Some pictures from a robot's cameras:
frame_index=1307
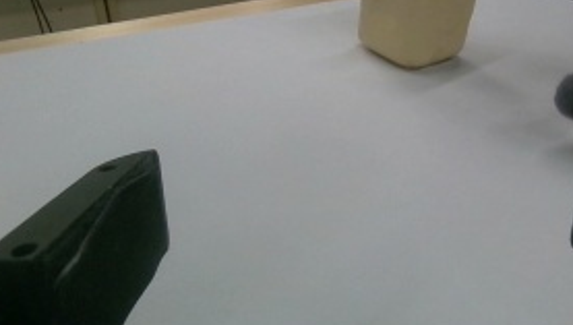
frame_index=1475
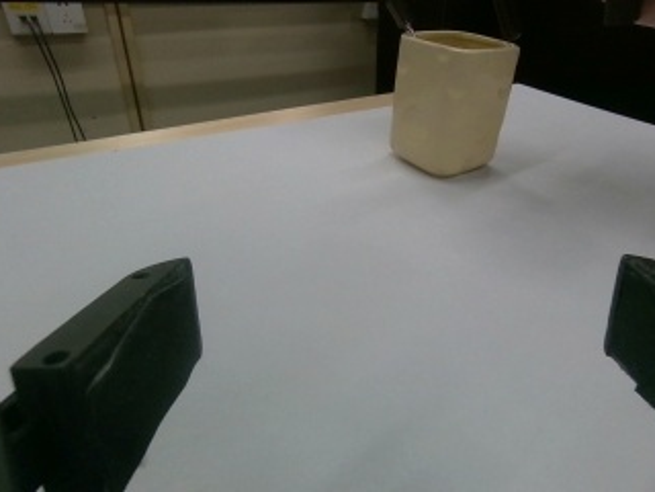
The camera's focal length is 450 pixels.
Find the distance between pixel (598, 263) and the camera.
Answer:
29 centimetres.
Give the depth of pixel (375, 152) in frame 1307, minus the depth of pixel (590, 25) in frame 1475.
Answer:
-66 centimetres.
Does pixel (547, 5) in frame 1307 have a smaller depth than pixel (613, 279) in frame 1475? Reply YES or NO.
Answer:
NO.
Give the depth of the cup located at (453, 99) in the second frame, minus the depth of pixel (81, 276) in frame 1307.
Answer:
28 centimetres.
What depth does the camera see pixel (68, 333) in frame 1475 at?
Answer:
7 centimetres.
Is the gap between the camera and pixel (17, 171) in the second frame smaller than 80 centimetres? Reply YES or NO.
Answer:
YES.
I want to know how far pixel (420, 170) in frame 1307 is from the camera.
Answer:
28 centimetres.
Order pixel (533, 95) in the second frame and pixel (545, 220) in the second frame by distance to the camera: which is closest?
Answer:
Pixel (545, 220) in the second frame.
